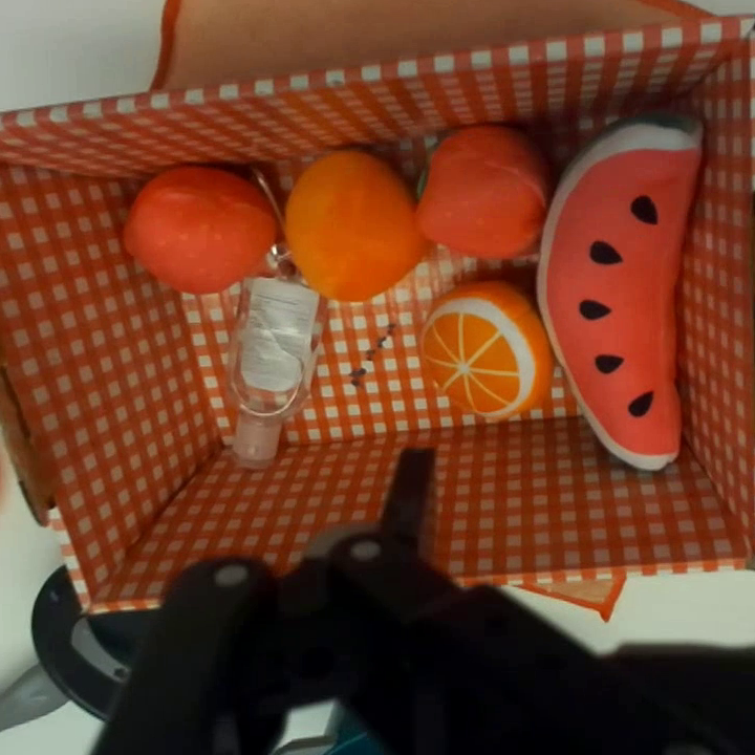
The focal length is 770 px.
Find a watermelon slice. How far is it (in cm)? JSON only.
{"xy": [616, 305], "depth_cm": 26.1}
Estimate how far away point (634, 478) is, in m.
0.299
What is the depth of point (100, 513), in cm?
29.7
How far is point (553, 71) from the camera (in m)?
0.224
